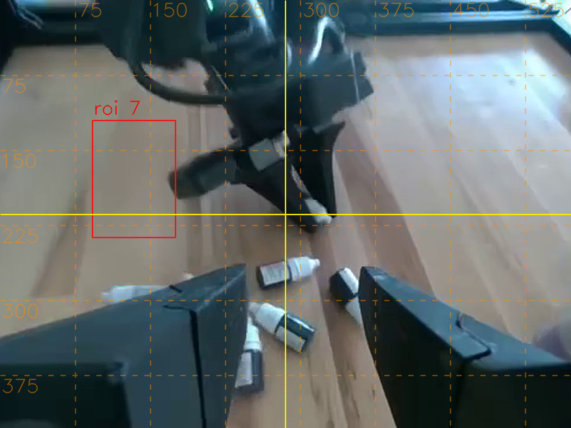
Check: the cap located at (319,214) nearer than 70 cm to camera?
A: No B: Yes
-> B: Yes
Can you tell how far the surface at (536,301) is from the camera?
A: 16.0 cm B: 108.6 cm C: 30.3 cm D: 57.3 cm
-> C: 30.3 cm
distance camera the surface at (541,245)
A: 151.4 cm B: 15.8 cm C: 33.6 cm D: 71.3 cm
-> C: 33.6 cm
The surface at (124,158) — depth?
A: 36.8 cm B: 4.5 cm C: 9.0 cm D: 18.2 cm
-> A: 36.8 cm
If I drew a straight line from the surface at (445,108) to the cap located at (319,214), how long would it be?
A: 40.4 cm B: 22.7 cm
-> B: 22.7 cm
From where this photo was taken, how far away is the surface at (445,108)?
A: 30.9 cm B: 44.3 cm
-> B: 44.3 cm
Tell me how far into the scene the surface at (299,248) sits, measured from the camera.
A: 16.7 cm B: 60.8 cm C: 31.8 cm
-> C: 31.8 cm
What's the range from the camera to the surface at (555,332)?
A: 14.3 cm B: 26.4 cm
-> B: 26.4 cm
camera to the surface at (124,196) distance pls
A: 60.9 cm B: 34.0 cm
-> B: 34.0 cm
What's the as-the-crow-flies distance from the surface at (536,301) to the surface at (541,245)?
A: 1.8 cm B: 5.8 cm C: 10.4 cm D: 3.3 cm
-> B: 5.8 cm
